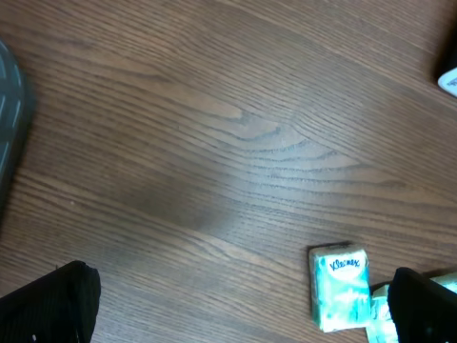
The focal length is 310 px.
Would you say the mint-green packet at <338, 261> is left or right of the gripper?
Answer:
I'd say right.
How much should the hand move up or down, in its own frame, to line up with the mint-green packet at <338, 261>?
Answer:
Move the gripper 0.127 m down.
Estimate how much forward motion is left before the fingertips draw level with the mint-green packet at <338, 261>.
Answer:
Still 0.150 m.
